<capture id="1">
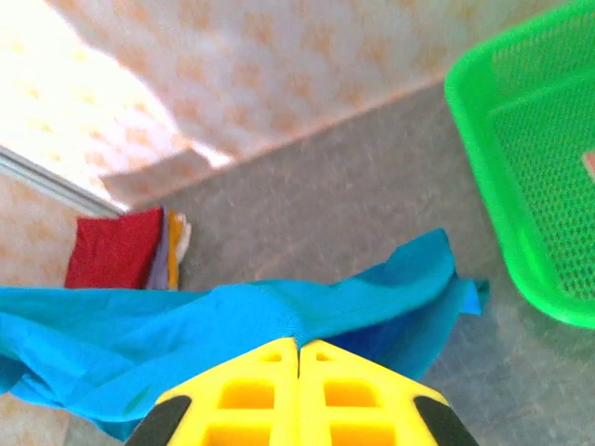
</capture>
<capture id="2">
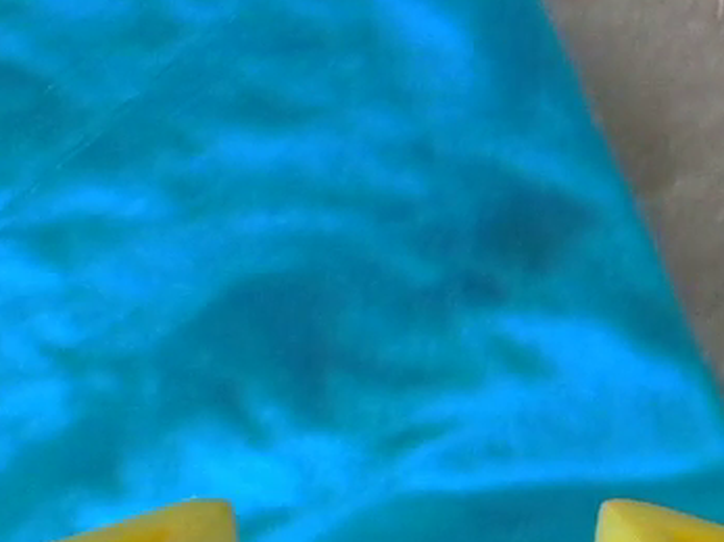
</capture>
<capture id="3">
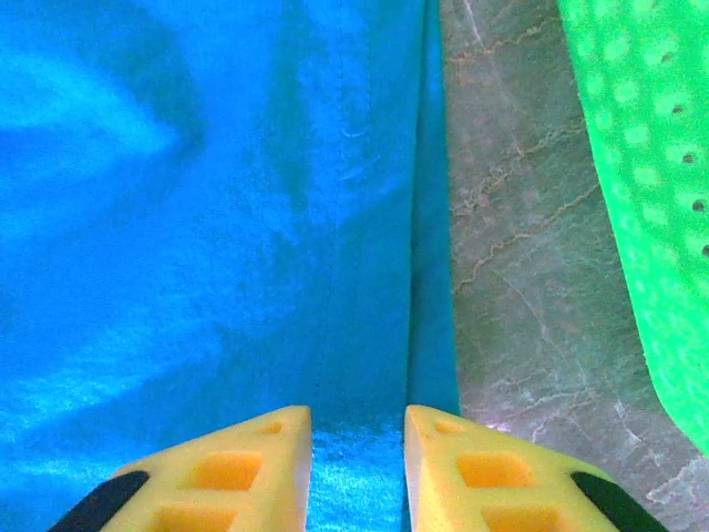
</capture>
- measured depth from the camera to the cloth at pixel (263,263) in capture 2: 10.2 cm
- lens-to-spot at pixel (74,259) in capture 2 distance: 10.4 cm
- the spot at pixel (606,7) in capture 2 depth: 8.7 cm
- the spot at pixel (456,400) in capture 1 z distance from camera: 40.1 cm
